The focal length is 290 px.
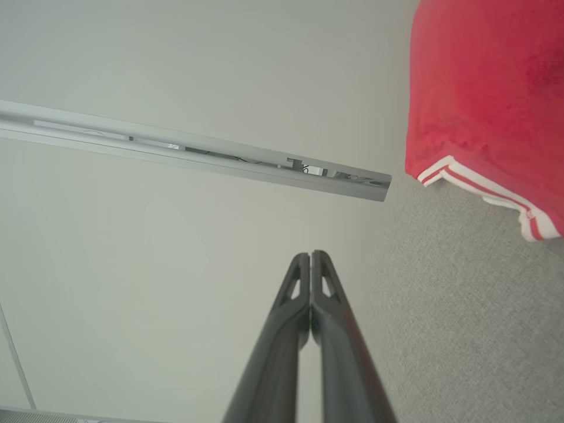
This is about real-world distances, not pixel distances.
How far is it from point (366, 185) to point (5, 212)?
884mm

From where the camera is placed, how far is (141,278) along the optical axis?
0.802 meters

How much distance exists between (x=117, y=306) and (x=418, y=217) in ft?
2.791

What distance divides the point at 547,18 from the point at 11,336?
129.3cm

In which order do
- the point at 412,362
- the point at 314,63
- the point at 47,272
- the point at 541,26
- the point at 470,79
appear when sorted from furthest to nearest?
the point at 47,272 > the point at 314,63 > the point at 412,362 > the point at 470,79 > the point at 541,26

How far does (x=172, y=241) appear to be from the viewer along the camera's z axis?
2.502ft

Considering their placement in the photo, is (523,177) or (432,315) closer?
(523,177)

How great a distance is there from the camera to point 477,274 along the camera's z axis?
193mm

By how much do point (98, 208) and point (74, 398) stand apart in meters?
0.708

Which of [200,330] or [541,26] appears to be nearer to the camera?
[541,26]

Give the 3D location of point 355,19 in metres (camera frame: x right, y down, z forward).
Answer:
(0.143, -0.370, 0.571)

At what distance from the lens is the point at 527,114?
0.142m

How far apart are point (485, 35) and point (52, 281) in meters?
1.028

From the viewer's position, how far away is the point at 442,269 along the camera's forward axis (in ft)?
0.777

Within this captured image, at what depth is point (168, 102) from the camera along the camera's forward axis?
2.148ft

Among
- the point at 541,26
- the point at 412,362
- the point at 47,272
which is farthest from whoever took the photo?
the point at 47,272

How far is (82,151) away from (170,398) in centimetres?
80.3

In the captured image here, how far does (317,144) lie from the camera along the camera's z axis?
2.172 feet

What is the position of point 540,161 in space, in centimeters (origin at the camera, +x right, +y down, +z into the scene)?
(13.0, -2.6, 13.5)

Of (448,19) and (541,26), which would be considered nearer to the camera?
(541,26)

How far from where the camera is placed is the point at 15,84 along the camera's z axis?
2.175 feet

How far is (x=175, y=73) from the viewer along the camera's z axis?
0.634 metres

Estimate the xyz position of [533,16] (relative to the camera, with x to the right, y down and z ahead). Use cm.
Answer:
(12.5, -9.9, 13.6)
